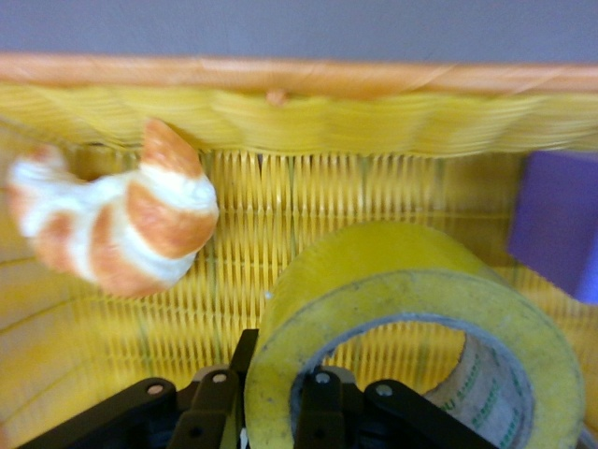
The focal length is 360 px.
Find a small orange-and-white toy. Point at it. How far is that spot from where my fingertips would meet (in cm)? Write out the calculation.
Where the fingertips would meet: at (279, 365), depth ~ 16.4 cm
Small orange-and-white toy: at (122, 225), depth ~ 16.6 cm
Ahead = object depth - fingertip depth = 16.6 - 16.4 = 0.2 cm
Right of the fingertips ~ -7.2 cm
Down from the fingertips ~ -6.3 cm
Straight-line distance = sqrt(ahead**2 + right**2 + down**2) = sqrt(0.2**2 + (-7.2)**2 + (-6.3)**2) = 9.6 cm
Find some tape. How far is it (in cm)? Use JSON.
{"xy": [411, 315], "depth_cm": 10.8}
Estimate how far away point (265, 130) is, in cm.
17.6
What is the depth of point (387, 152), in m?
0.199
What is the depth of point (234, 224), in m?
0.216
